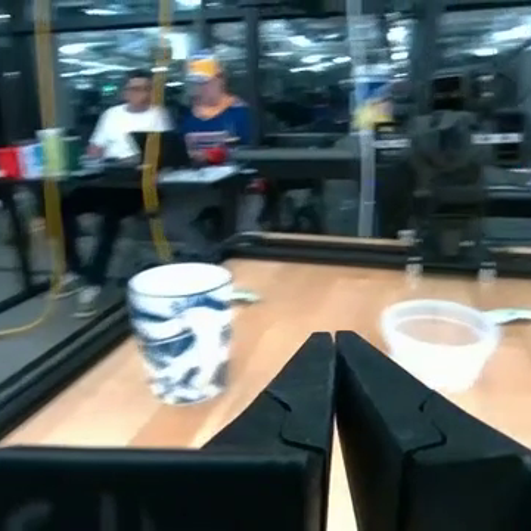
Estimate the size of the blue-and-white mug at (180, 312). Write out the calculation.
Real size ≈ 12.6 cm
Endpoints: (180, 263), (180, 403)
Size in the image = 403 - 263 = 140 px
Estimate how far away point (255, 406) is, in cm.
6.9
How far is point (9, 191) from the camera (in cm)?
267.2
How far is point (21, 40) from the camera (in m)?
3.55
